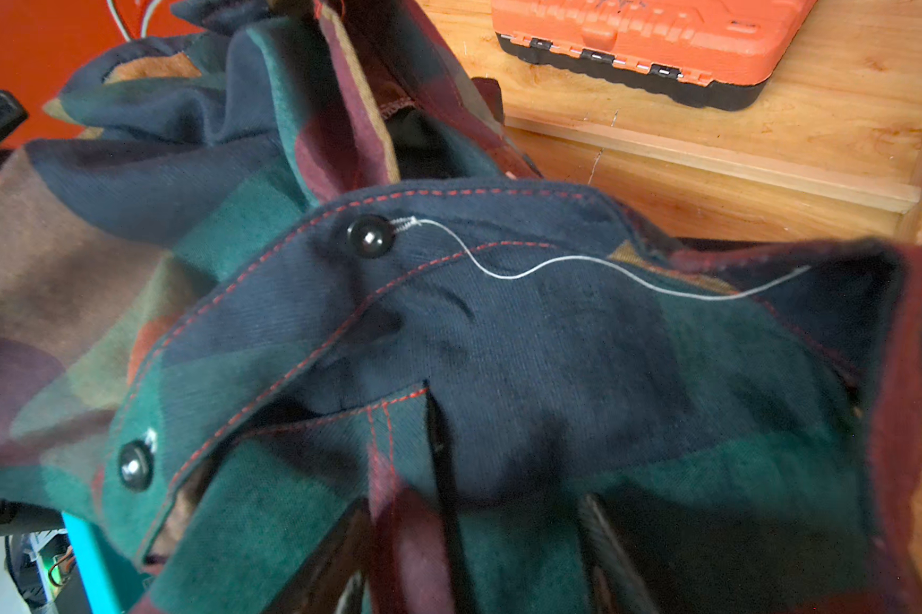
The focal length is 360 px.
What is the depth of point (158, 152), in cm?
12.9
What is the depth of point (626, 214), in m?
0.089
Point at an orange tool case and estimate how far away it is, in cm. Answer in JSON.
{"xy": [699, 51], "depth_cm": 28.0}
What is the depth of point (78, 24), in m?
0.431
